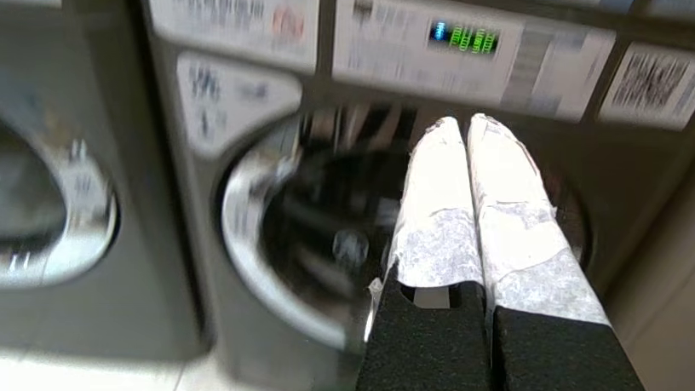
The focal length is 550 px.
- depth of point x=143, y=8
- 63.8 centimeters
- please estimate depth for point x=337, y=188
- 75.6 centimeters
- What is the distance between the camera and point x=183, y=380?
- 127.3 centimeters
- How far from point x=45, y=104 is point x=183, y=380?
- 72.3 centimeters
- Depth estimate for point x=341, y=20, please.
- 55.7 centimeters
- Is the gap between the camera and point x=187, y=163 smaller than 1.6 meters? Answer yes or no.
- Yes
